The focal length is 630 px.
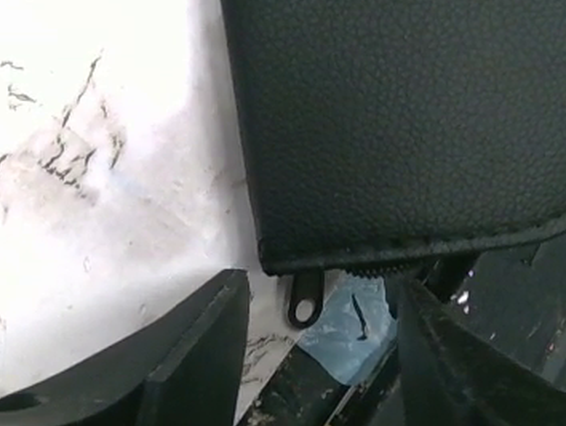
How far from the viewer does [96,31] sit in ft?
0.47

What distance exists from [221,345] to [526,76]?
8.7 cm

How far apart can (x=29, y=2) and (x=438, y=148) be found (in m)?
0.09

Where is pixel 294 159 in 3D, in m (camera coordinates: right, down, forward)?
(0.003, -0.012, 0.138)

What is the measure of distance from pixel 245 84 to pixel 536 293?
115 mm

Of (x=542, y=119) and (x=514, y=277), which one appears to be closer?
(x=542, y=119)

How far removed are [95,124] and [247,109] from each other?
3.4 cm

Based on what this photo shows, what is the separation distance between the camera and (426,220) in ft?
0.45

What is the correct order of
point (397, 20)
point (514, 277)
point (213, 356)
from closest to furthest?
point (213, 356), point (397, 20), point (514, 277)

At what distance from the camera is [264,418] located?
0.576 feet

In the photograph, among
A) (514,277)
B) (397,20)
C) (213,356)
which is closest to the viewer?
(213,356)

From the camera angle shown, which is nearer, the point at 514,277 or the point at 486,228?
the point at 486,228

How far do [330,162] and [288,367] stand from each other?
2.71 inches

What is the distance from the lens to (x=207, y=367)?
91 mm

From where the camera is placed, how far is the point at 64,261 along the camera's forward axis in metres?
0.14

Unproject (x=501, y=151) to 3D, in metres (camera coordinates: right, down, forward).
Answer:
(0.048, -0.014, 0.135)

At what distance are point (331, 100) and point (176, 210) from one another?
0.04 m

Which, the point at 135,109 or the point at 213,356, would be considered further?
the point at 135,109

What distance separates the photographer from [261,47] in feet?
0.45

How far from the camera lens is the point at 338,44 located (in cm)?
13.5

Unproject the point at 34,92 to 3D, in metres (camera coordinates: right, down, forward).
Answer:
(-0.053, -0.026, 0.139)

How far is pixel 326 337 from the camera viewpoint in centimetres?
18.1

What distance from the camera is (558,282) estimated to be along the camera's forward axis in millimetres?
193
